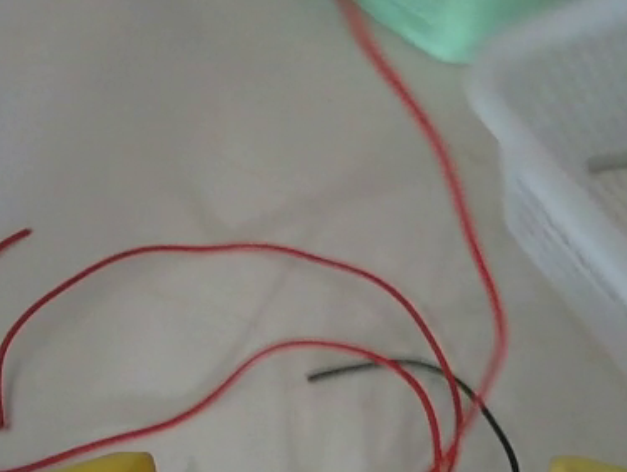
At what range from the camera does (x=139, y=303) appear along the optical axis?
32.8cm

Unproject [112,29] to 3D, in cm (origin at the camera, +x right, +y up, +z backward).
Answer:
(-13.0, 13.4, -43.4)

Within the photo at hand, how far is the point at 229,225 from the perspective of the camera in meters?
0.354

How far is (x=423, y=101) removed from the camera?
0.405 meters

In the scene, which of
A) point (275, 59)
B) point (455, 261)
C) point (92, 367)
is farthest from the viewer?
point (275, 59)

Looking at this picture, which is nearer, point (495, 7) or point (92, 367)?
point (92, 367)

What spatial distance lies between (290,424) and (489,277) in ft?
0.418

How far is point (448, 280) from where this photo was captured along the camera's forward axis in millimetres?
337

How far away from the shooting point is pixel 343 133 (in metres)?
0.390

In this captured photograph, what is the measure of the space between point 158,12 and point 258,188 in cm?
16.2

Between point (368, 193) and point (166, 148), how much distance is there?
11.9 cm

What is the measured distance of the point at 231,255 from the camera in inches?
13.52

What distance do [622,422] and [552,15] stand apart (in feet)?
0.622

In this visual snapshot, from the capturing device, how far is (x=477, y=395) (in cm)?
30.3

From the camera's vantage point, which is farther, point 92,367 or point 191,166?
point 191,166

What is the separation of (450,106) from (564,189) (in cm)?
17.4

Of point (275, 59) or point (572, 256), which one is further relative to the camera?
point (275, 59)

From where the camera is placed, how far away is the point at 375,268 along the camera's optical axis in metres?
0.341

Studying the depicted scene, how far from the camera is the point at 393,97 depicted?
40.6 centimetres

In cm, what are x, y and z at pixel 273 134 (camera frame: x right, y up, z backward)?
(-2.3, 5.9, -38.8)

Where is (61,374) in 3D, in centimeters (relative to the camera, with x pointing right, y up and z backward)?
(-11.7, -6.4, -30.8)

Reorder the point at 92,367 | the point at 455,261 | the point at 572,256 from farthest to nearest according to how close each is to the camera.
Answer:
the point at 455,261 > the point at 92,367 > the point at 572,256

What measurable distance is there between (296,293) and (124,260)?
90mm
